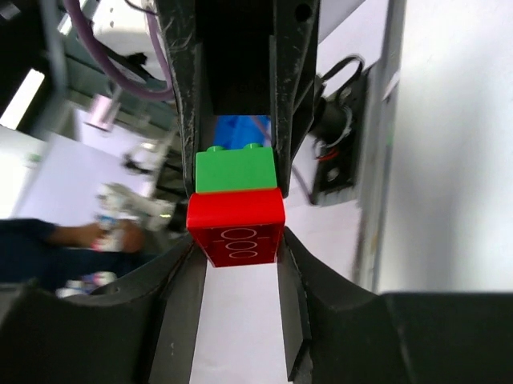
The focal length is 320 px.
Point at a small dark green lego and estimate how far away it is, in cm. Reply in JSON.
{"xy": [223, 170], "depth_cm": 12.3}
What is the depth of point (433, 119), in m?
0.355
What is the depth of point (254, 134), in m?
0.779
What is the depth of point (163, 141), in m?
2.922
